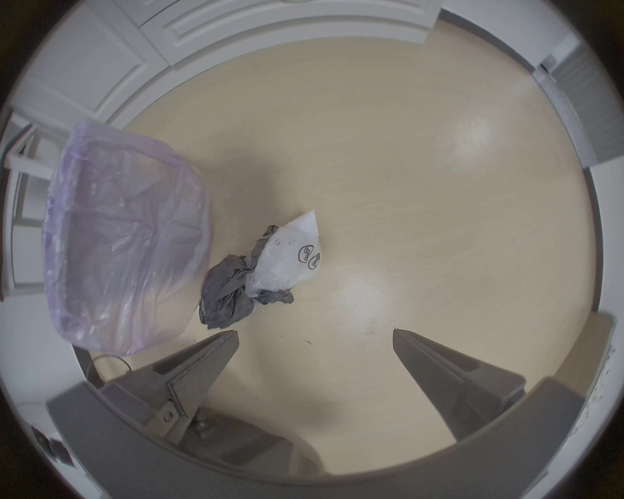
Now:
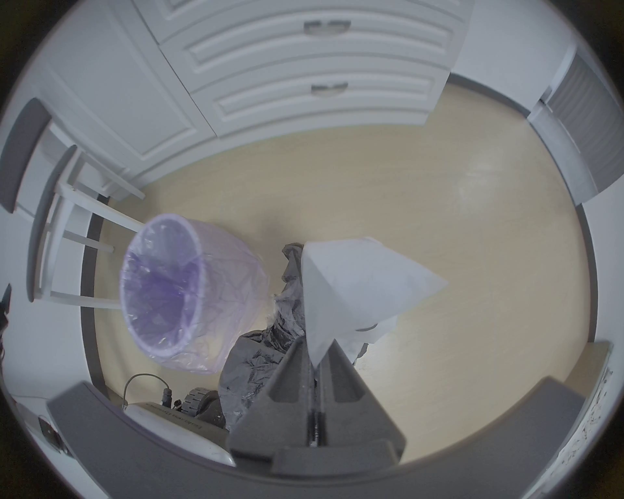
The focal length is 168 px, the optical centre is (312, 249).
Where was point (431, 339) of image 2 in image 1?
[458, 292]
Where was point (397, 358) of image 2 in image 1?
[414, 319]
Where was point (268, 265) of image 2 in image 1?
[225, 195]
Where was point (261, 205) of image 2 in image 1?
[217, 124]
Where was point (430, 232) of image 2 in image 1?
[447, 147]
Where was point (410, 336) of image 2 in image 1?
[432, 287]
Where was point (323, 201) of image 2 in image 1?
[299, 106]
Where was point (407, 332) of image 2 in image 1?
[428, 280]
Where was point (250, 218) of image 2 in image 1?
[204, 141]
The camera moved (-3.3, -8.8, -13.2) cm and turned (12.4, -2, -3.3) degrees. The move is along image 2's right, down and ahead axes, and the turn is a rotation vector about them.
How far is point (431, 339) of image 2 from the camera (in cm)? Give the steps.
Match in image 1: (458, 292)
Lens distortion: too large to triangulate
Estimated depth ≈ 35.0 cm
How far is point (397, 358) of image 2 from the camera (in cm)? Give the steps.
Match in image 1: (414, 319)
Lens distortion: too large to triangulate
Estimated depth ≈ 35.0 cm
